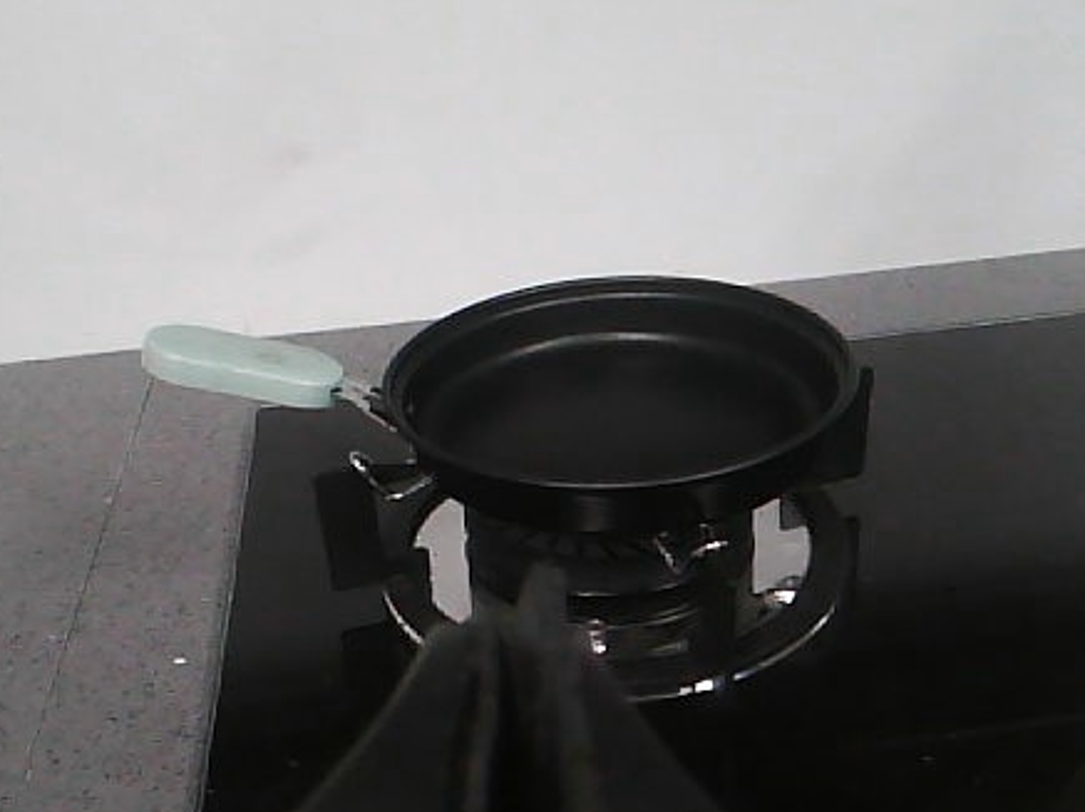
- Gust hitting the pale green handle on its outward-facing side: would it move right or left in the photo?
= right
- Would lifting the pale green handle straight up in the picture leave it on the right side of the image?
= no
